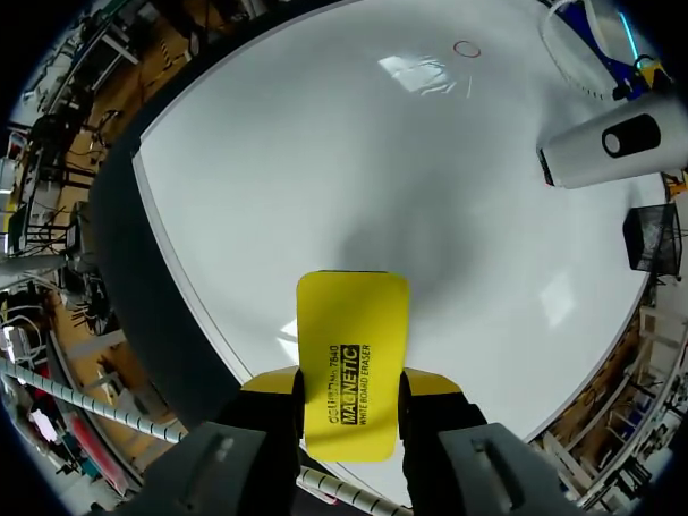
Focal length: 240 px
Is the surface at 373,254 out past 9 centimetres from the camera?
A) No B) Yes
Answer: B
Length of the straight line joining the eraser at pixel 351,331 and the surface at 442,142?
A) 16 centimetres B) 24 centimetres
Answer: A
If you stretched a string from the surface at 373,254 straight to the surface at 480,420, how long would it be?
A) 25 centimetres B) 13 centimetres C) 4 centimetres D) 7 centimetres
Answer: B
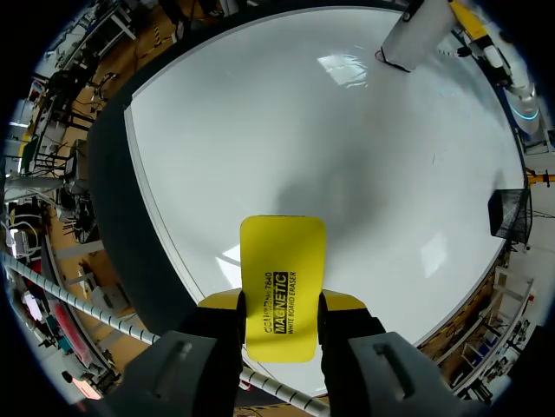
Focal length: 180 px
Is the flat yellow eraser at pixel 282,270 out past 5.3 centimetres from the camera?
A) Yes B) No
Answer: A
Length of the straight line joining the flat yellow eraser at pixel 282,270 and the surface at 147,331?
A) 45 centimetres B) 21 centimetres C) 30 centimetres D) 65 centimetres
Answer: C
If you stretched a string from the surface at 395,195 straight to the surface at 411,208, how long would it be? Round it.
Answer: 3 centimetres
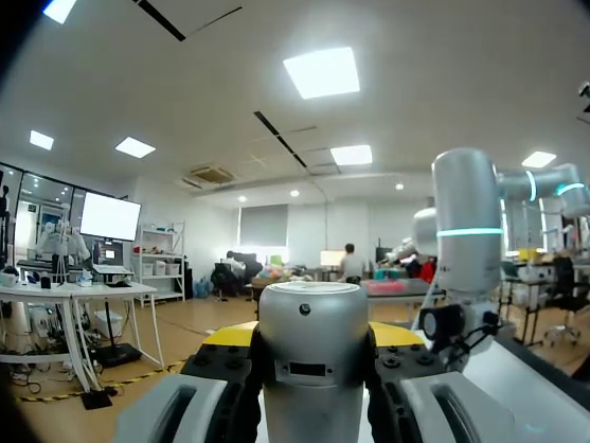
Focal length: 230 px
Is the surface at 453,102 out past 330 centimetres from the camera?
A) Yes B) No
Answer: B
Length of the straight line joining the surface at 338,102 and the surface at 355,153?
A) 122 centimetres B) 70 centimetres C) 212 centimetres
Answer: A
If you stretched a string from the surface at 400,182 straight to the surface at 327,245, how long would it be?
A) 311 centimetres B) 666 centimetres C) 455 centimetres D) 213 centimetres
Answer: D
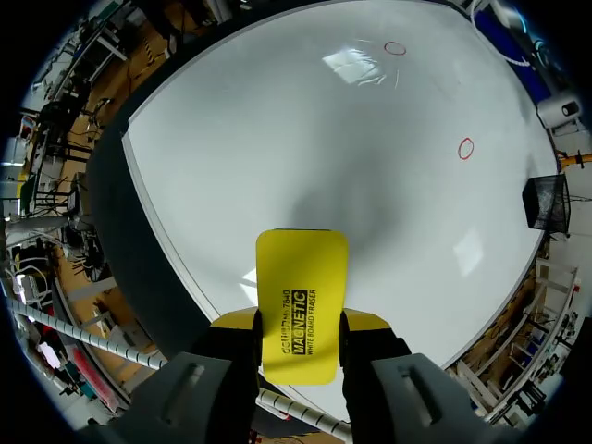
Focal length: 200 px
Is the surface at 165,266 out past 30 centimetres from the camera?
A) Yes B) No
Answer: B
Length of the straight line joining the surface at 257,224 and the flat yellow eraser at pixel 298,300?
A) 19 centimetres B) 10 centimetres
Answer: B
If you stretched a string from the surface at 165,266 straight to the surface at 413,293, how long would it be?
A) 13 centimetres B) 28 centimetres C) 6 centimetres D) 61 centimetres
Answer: B
